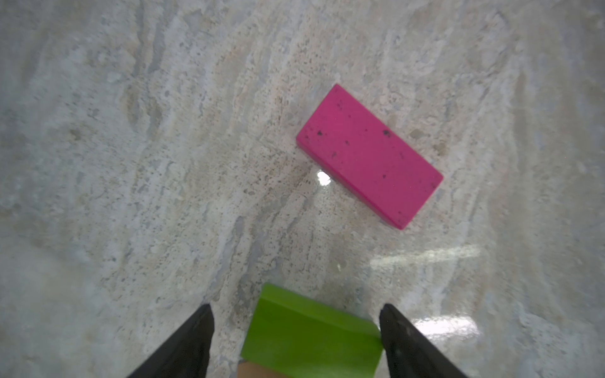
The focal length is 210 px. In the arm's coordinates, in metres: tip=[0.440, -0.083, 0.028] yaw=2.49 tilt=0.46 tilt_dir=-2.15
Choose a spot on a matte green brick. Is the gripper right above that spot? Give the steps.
Matte green brick: at (311, 333)
Where the gripper would land: (298, 312)
Error right in the image ≈ 0.006 m
Error up in the image ≈ -0.005 m
Image right, in the arm's axes = (cos(yaw), sin(yaw)) = (cos(2.49), sin(2.49)) = (-0.795, 0.606)
Image up, in the arm's axes = (-sin(yaw), cos(yaw)) = (-0.606, -0.795)
Move = error right × image right + error up × image up = 0.006 × (-0.795, 0.606) + (-0.005) × (-0.606, -0.795) = (-0.002, 0.008) m
Goal = tip + move = (0.440, -0.083) + (-0.002, 0.008) = (0.438, -0.075) m
Distance to move = √((-0.002)² + 0.008²) = 0.008 m
Lined up (within 0.02 m)? 0.008 < 0.02, so yes
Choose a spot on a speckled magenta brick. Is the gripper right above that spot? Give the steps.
Speckled magenta brick: at (370, 156)
Where the gripper would land: (298, 312)
Error right in the image ≈ 0.032 m
Error up in the image ≈ 0.065 m
Image right, in the arm's axes = (cos(yaw), sin(yaw)) = (cos(2.49), sin(2.49)) = (-0.795, 0.606)
Image up, in the arm's axes = (-sin(yaw), cos(yaw)) = (-0.606, -0.795)
Move = error right × image right + error up × image up = 0.032 × (-0.795, 0.606) + 0.065 × (-0.606, -0.795) = (-0.065, -0.032) m
Goal = tip + move = (0.440, -0.083) + (-0.065, -0.032) = (0.375, -0.115) m
Distance to move = √((-0.065)² + (-0.032)²) = 0.072 m
Lined up (within 0.02 m)? 0.072 ≥ 0.02, so no
